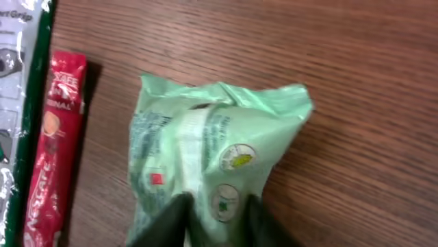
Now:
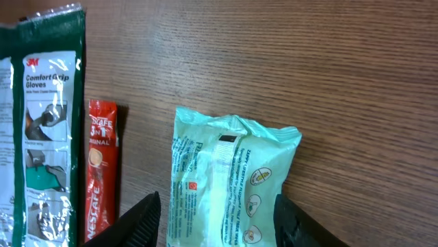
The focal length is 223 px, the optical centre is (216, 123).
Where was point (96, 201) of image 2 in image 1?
[44, 180]
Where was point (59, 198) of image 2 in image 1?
[1, 171]
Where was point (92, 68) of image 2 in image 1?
[64, 11]
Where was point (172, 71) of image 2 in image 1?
[165, 22]
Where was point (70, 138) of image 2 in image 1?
[24, 96]
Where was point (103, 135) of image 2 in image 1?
[64, 96]
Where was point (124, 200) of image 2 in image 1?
[82, 184]
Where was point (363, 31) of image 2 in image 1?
out of view
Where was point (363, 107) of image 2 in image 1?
[430, 96]
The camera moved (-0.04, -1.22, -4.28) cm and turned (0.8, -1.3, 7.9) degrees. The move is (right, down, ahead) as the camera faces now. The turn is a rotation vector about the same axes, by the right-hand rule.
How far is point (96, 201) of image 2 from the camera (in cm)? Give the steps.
In image 1: (44, 180)
Lens distortion: small
Without the rotation = (44, 180) rotated by (-0.8, 1.3, -7.9) degrees = (61, 205)
Shift in x = 61 − 96 = -35 px
Pixels from centre = 61 − 216 = -155 px
Depth = (focal length × move right − pixels from centre × move ahead) / shift = (223 × (-0.04) − (-155) × (-4.28)) / (-35) = (-8.92 − 663.4) / (-35) = -672.32 / (-35) = 19.2 cm
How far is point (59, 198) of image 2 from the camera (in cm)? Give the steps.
In image 1: (1, 171)
Lens distortion: small
Without the rotation = (1, 171) rotated by (-0.8, 1.3, -7.9) degrees = (18, 202)
Shift in x = 18 − 59 = -41 px
Pixels from centre = 18 − 216 = -198 px
Depth = (focal length × move right − pixels from centre × move ahead) / shift = (223 × (-0.04) − (-198) × (-4.28)) / (-41) = (-8.92 − 847.44) / (-41) = -856.36 / (-41) = 20.9 cm
